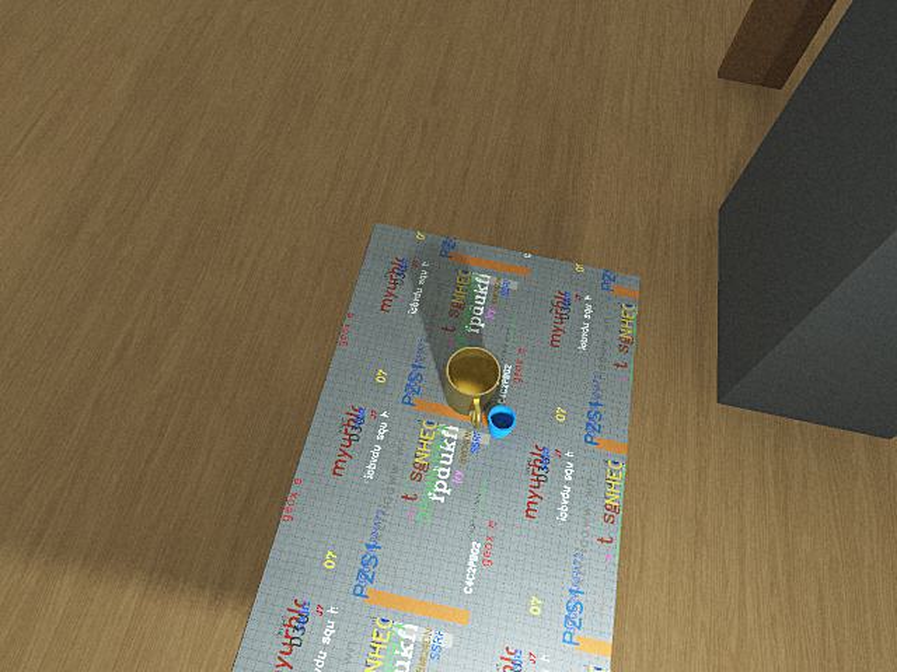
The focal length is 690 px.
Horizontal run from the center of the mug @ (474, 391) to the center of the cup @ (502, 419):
8.2 centimetres
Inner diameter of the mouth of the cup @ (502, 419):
3.8 centimetres
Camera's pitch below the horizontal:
61 deg
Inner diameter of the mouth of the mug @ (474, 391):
8.3 centimetres
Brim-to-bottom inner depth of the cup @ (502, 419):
4.3 centimetres
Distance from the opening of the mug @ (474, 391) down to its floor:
8.8 centimetres
